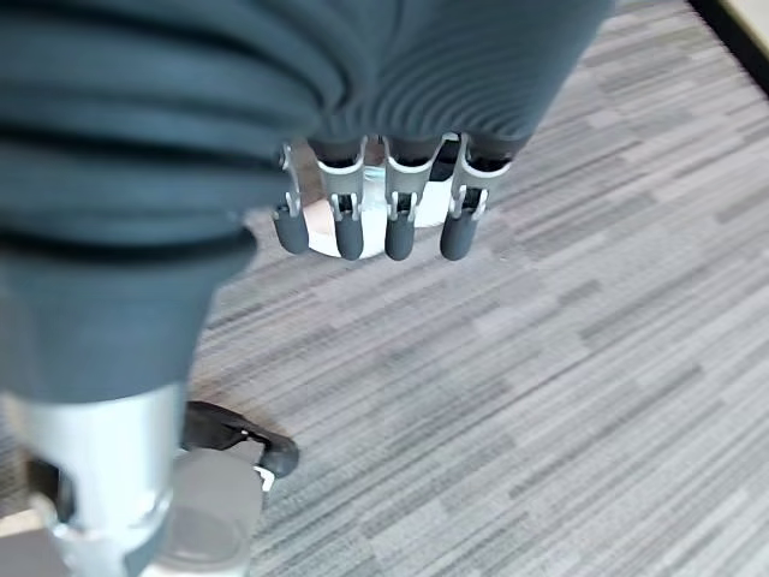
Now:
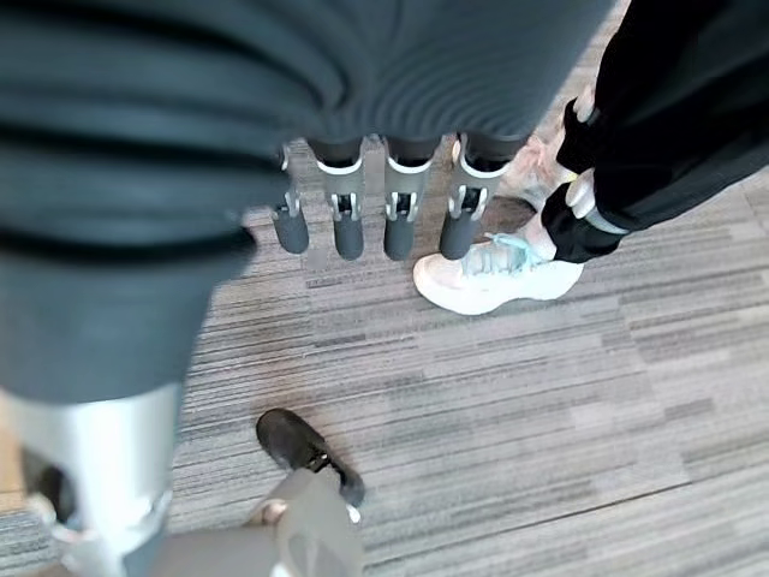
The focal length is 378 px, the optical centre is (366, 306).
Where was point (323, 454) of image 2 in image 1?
[243, 430]
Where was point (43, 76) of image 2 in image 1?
on the gripper
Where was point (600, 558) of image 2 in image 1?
[526, 442]
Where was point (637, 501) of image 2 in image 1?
[548, 386]
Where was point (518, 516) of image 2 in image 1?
[447, 429]
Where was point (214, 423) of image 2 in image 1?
hidden
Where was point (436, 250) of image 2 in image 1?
[317, 201]
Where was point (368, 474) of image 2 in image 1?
[299, 435]
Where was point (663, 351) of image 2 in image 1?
[547, 246]
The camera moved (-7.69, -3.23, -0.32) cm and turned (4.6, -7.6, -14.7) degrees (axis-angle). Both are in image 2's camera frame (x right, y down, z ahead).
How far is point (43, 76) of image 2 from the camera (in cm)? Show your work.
Match in image 1: it moves with the camera, so can't triangulate
Depth by eye ~ 4.3 cm
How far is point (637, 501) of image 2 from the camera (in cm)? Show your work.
Match in image 1: (548, 386)
Lens distortion: small
Corrected for the turn = (548, 386) rotated by (-4.6, 7.6, 14.7) degrees = (586, 481)
Shift in x = 586 - 637 = -51 px
Pixels from centre = 586 - 366 = 220 px
Depth = (focal length * move right - pixels from centre * move ahead) / shift = (378 * (-7.69) - 220 * (-0.32)) / (-51) = (-2906.82 - (-70.4)) / (-51) = -2836.42 / (-51) = 55.6 cm
